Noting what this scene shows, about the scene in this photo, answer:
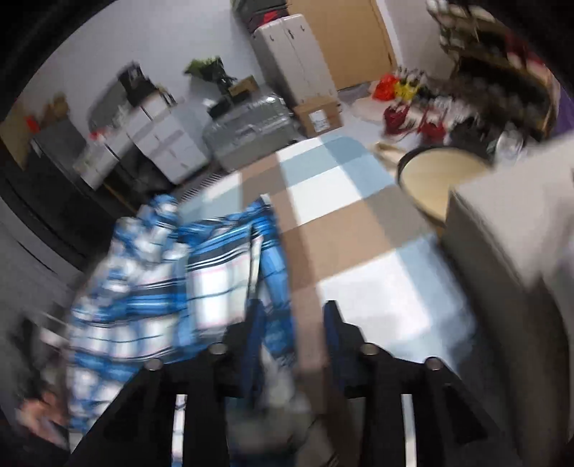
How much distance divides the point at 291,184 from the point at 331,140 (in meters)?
0.090

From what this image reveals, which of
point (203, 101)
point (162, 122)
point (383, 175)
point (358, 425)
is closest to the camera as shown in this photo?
point (358, 425)

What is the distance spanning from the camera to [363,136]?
3.139ft

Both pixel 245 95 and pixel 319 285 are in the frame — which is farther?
pixel 245 95

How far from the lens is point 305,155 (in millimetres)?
264

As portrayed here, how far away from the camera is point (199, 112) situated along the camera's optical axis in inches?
52.63

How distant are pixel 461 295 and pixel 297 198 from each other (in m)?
0.171

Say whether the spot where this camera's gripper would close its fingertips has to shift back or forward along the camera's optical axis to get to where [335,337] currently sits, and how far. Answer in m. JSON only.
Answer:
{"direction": "back", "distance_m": 0.039}

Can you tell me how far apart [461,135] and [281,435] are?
41.55 inches

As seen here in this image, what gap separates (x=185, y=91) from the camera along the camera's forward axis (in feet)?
3.928

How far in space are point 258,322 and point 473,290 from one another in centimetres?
13.4

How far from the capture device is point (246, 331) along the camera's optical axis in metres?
0.092

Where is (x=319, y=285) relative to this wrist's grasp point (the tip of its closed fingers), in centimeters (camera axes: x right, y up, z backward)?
(1.8, 1.0, -2.8)

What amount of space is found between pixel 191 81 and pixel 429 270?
1.800m

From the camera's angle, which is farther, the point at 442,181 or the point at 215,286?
the point at 442,181

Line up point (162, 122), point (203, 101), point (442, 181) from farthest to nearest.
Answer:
point (203, 101)
point (162, 122)
point (442, 181)

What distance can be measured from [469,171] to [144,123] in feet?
5.156

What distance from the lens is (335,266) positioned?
161mm

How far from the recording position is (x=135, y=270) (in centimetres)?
26.7

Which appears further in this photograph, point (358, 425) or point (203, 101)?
point (203, 101)

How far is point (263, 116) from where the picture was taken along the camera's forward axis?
3.201ft

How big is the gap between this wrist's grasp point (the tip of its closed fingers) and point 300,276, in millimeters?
42

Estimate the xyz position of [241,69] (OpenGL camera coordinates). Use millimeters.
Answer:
(-379, 1300, -1202)

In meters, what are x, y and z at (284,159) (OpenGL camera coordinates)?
(-0.012, 0.117, -0.278)

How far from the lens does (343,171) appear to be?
0.716 ft

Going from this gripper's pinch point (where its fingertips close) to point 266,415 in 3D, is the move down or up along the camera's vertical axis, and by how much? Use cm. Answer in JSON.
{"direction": "down", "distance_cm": 6.9}

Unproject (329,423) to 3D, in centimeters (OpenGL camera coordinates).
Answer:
(2.2, -10.4, -10.0)
